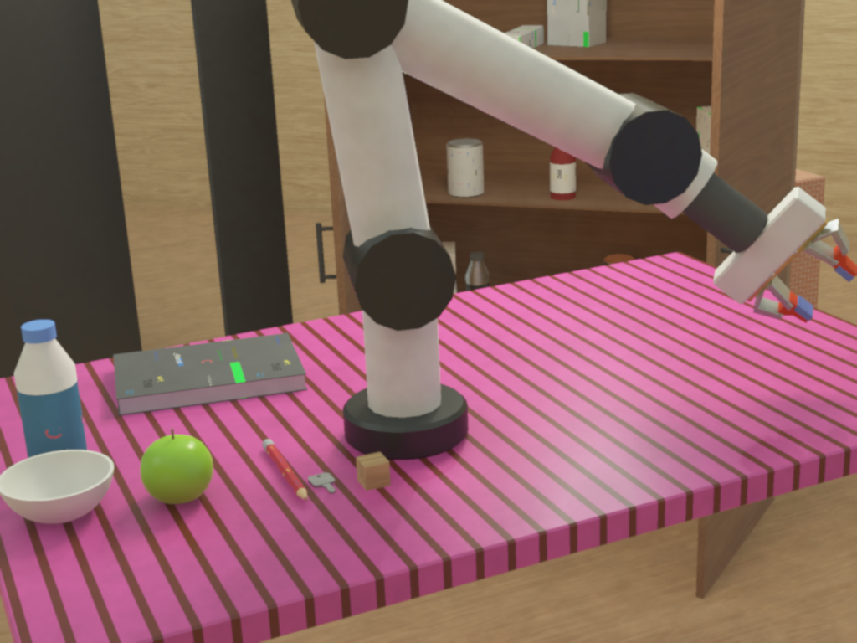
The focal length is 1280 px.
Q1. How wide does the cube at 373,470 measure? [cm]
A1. 3.0 cm

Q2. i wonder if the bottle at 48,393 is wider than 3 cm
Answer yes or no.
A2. Yes

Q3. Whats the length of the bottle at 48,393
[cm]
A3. 12.5 cm

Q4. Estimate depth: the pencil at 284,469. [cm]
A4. 119.0 cm

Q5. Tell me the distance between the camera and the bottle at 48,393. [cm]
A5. 118.6 cm

